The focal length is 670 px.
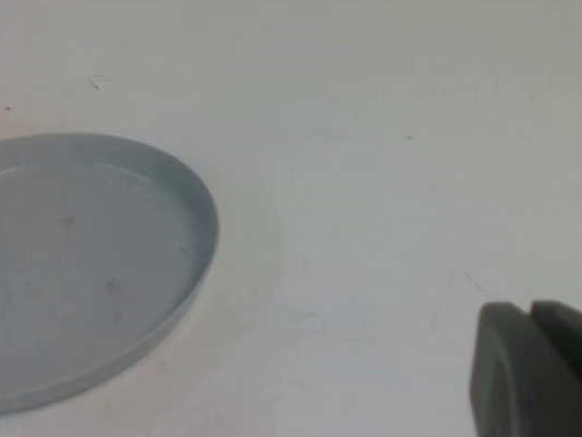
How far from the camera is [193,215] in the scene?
36.4cm

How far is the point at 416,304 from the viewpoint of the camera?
32.2 centimetres

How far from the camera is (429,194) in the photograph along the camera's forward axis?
0.390m

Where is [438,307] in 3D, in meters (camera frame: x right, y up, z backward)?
(0.070, -0.043, -0.321)

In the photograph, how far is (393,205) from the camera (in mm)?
382

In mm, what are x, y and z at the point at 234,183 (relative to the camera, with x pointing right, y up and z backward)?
(-33, 21, -396)

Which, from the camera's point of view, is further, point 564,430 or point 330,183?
point 330,183

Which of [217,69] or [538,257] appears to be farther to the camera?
[217,69]

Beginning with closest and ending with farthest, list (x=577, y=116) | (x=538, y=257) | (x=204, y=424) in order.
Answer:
(x=204, y=424) < (x=538, y=257) < (x=577, y=116)

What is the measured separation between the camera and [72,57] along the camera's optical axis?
1.706 ft

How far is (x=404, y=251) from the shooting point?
35.1 centimetres

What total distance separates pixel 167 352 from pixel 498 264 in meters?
0.172

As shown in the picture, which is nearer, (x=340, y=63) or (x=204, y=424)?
(x=204, y=424)

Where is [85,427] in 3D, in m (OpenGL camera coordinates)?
(-0.082, -0.084, -0.266)

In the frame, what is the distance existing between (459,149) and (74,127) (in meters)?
0.251

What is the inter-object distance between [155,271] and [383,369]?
0.122m

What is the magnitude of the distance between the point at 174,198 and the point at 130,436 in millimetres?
150

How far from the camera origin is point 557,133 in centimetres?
44.4

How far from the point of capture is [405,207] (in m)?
0.381

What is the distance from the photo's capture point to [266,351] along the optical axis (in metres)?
0.297

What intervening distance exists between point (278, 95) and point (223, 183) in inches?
4.41

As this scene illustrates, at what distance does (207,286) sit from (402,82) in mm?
249

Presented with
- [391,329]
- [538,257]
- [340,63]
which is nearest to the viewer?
[391,329]
